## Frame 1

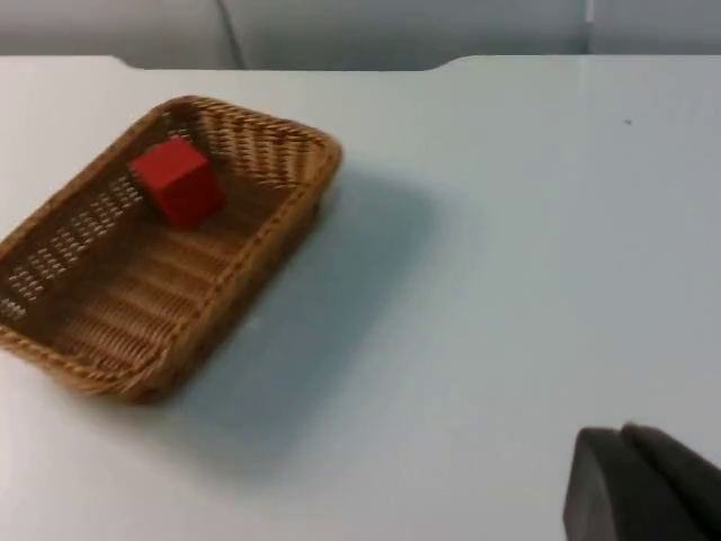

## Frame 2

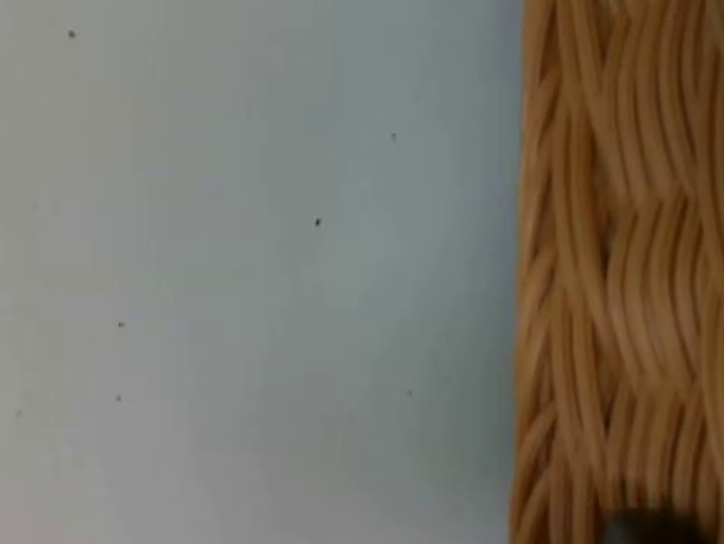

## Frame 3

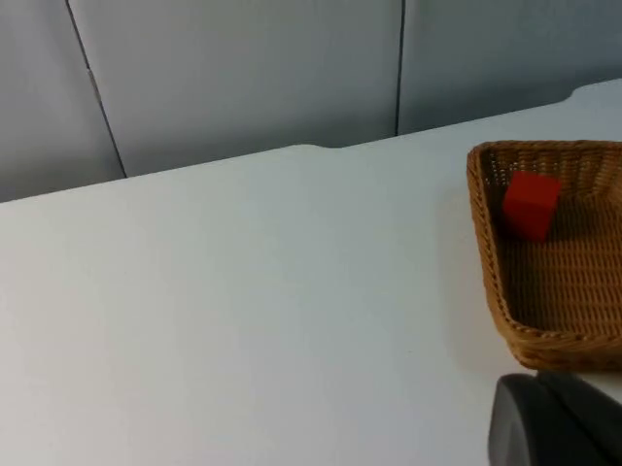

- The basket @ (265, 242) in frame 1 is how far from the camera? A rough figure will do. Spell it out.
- Fifty-three centimetres
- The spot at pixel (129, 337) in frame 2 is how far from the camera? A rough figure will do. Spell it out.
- Twenty-two centimetres
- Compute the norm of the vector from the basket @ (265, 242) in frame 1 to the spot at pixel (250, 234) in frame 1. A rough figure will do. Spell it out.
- Eight centimetres
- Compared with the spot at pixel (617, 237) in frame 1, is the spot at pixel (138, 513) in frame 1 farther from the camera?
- No
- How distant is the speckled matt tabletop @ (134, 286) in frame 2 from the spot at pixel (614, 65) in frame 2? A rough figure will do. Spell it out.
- Eleven centimetres
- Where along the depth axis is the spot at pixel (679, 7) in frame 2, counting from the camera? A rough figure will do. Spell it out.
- Fourteen centimetres
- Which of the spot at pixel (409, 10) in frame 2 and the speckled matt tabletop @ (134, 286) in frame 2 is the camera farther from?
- The spot at pixel (409, 10) in frame 2
